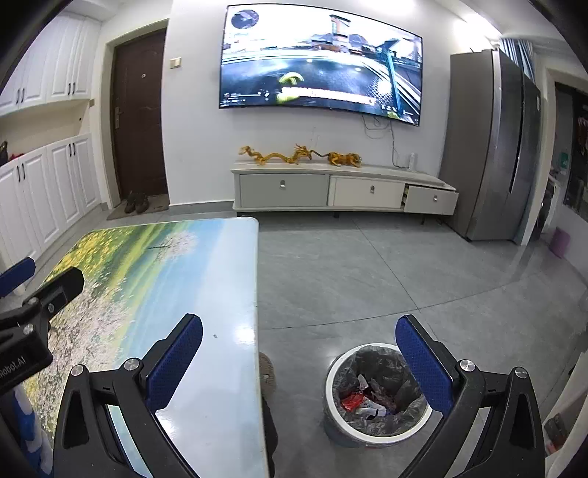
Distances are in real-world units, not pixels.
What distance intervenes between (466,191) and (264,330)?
1.850m

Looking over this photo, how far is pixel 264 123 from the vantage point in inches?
55.71

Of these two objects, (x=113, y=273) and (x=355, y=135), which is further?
(x=355, y=135)

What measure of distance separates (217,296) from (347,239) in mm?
1201

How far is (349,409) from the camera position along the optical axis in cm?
40.3

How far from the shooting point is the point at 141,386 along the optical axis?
0.054 m

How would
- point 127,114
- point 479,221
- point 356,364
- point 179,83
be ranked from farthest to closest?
point 127,114
point 479,221
point 179,83
point 356,364

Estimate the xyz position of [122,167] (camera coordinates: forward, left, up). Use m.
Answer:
(1.861, 2.003, 0.936)

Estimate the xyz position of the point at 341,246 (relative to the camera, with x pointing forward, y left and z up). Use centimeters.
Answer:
(136.2, -25.5, 2.0)

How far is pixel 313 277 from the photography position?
111.1 centimetres

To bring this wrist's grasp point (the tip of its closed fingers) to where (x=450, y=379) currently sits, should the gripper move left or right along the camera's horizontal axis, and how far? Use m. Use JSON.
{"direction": "right", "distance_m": 0.053}

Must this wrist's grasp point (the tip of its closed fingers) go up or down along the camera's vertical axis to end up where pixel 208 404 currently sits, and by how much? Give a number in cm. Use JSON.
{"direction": "down", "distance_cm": 13.2}

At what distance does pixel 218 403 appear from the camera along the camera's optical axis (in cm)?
19.4

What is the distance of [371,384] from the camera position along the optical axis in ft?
1.536

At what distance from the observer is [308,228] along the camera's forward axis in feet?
5.055

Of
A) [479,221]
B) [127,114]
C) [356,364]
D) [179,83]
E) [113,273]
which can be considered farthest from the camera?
[127,114]

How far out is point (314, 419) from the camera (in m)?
0.528

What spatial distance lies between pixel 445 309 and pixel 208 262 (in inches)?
41.64

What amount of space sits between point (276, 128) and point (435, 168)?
1485mm

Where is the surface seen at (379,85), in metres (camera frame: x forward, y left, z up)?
(1.272, -0.592, 1.214)

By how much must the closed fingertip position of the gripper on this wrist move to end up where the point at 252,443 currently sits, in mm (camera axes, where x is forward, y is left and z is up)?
(31, 47, -154)

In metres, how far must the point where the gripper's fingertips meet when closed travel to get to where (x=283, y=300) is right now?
0.855

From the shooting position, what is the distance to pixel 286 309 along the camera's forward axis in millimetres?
918

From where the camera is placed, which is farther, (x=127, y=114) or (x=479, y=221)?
(x=127, y=114)

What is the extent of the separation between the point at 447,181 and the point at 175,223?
2.119 meters

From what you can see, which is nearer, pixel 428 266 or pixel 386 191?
pixel 428 266

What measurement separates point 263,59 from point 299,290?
146.8 centimetres
